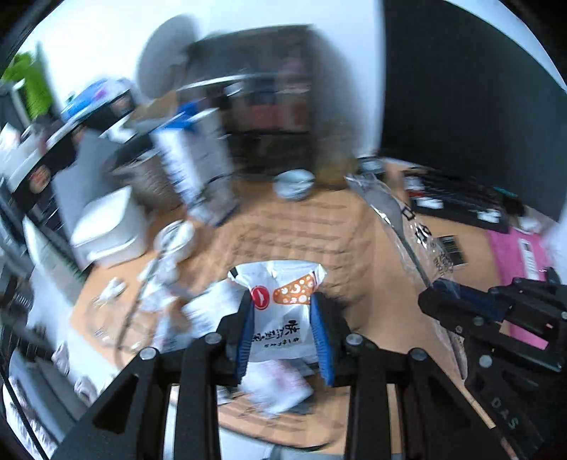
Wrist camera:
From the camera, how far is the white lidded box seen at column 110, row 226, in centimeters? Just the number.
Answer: 28.2
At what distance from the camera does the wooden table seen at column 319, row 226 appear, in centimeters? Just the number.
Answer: 37.0
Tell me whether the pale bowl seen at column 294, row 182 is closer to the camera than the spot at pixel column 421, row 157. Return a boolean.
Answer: False
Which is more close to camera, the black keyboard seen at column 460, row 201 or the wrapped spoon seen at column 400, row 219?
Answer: wrapped spoon
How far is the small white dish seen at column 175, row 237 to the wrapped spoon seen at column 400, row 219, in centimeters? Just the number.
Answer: 32.9
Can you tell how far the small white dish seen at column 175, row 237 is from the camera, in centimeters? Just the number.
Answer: 33.4
